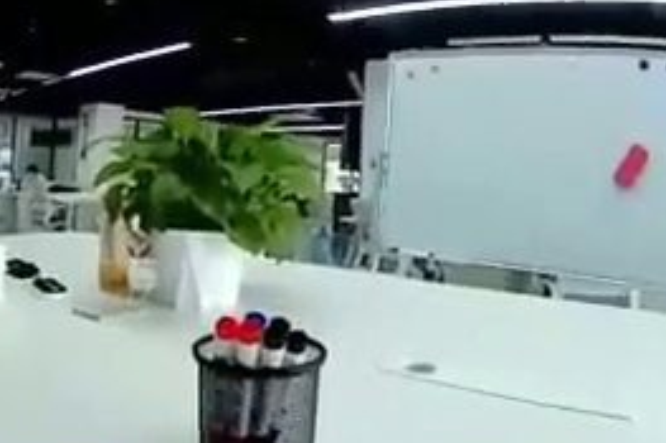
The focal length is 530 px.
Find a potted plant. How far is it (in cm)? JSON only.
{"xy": [216, 191], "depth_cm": 78.7}
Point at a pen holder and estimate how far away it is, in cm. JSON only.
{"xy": [257, 411], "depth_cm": 31.8}
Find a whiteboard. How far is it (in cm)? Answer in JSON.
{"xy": [505, 140], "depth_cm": 129.3}
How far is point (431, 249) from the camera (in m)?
1.446
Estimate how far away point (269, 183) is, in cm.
84.5
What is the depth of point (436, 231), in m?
1.436
